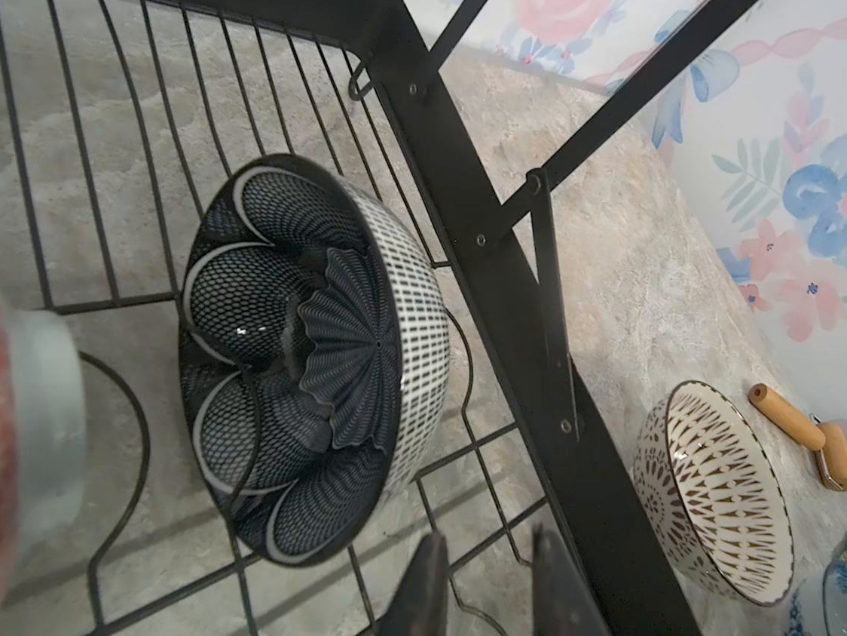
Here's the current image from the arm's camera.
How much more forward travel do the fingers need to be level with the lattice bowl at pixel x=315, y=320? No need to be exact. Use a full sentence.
Along the gripper's pointing direction, the lattice bowl at pixel x=315, y=320 lies ahead of the fingertips by 10 cm.

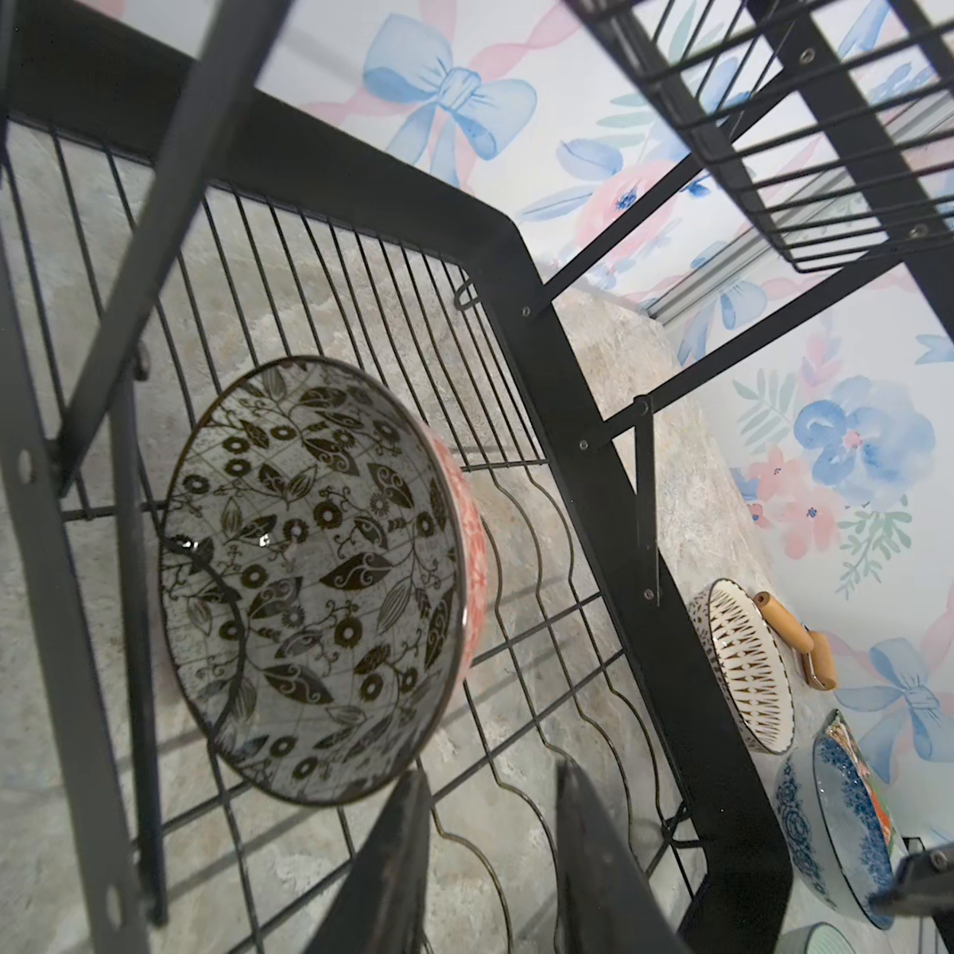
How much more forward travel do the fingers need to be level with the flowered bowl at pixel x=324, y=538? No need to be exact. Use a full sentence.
Along the gripper's pointing direction, the flowered bowl at pixel x=324, y=538 lies ahead of the fingertips by 10 cm.

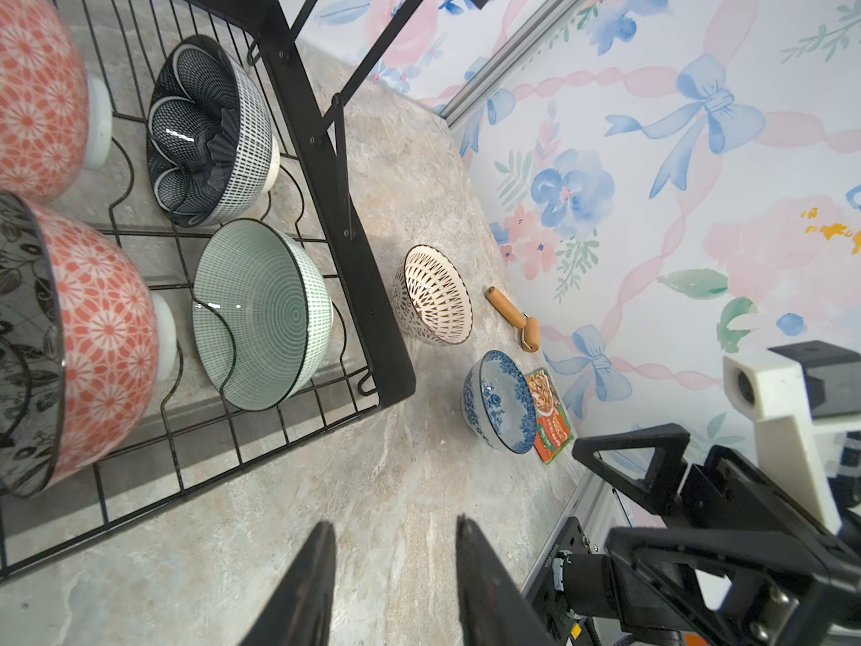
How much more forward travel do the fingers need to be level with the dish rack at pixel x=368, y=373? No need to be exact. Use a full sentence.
Along the gripper's pointing direction, the dish rack at pixel x=368, y=373 lies ahead of the fingertips by 23 cm.

